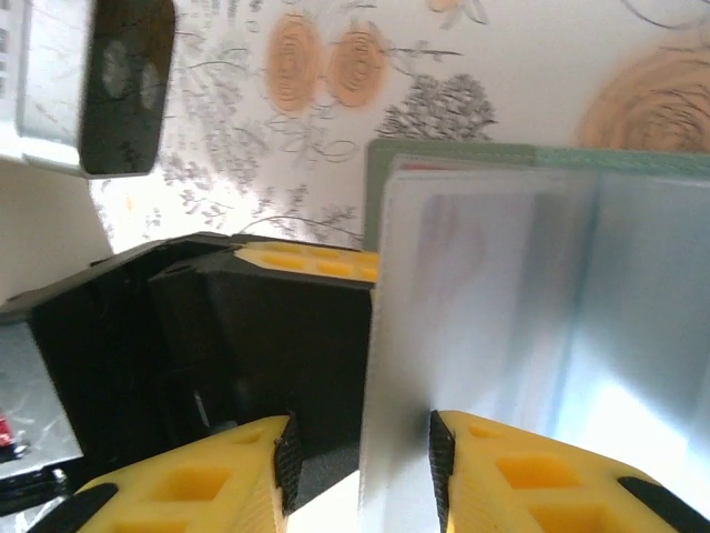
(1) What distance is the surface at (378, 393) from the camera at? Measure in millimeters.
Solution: 88
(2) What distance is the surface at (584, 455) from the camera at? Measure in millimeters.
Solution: 68
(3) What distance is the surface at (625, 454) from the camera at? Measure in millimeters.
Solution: 108
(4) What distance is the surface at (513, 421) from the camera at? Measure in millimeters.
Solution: 114
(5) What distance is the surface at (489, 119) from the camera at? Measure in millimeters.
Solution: 125
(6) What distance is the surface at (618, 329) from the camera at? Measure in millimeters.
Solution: 103
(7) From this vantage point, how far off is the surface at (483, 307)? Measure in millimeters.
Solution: 98
